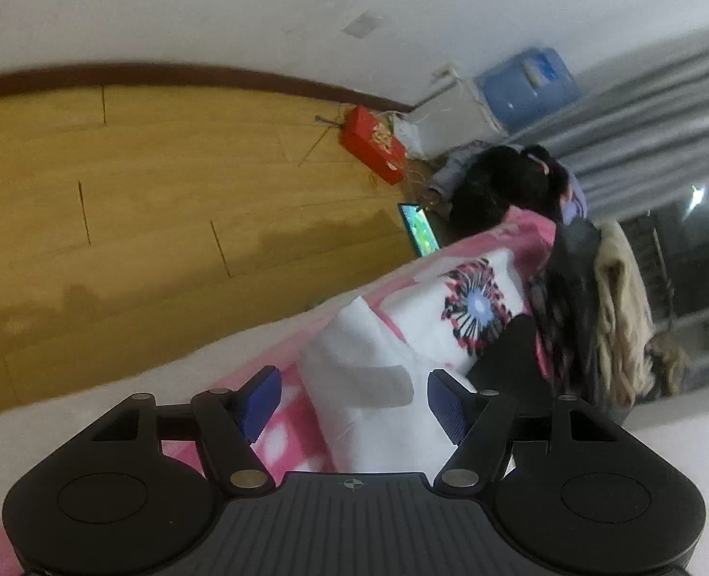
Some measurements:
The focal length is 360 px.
camera depth of the spot at (272, 249) (m)	0.747
the spot at (153, 266) z-depth (m)	0.554
depth reading for the spot at (441, 193) (m)	1.187
distance to the spot at (383, 134) minus distance to the spot at (209, 287) (m)	0.465
the spot at (305, 223) distance from lens (m)	0.834
